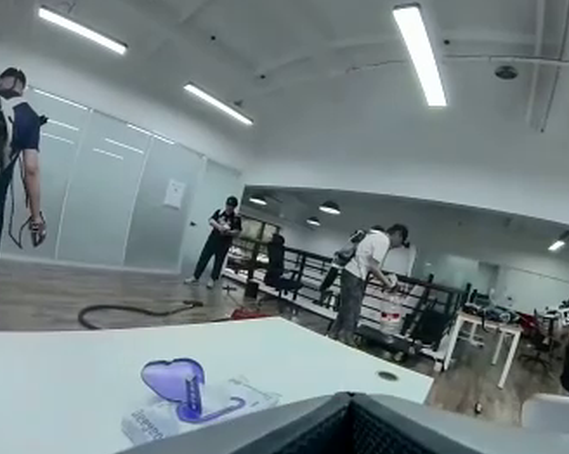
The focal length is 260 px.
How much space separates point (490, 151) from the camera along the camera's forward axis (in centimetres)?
264.4

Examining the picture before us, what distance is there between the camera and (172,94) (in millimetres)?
4399

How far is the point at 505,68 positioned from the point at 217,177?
4.84 metres

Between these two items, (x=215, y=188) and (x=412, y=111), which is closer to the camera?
(x=412, y=111)

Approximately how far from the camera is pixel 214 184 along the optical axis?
5.28 m

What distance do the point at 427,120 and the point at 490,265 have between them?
2770 mm

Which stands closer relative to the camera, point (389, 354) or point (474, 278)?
point (389, 354)

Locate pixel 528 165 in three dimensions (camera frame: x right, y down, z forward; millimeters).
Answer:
(2828, -880, 2304)

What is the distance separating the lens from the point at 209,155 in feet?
16.74

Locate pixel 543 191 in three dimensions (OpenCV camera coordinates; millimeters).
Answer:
(2928, -555, 2139)

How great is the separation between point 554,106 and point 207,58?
4578 mm

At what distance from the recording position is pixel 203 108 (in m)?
4.84

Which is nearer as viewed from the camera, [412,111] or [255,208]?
[412,111]

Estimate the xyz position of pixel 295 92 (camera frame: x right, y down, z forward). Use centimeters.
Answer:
(12.2, -226.0, 429.9)

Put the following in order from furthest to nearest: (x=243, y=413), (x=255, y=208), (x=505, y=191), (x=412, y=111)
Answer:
(x=255, y=208) > (x=412, y=111) > (x=505, y=191) > (x=243, y=413)

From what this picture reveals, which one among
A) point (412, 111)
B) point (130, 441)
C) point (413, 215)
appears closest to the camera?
point (130, 441)

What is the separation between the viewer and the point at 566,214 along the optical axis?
1.92 meters

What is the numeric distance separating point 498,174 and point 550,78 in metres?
1.26

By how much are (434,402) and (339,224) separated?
4344mm

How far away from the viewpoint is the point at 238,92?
15.308ft

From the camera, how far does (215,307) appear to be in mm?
3328

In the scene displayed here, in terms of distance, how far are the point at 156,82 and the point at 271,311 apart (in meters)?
4.14

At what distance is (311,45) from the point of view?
10.633 ft
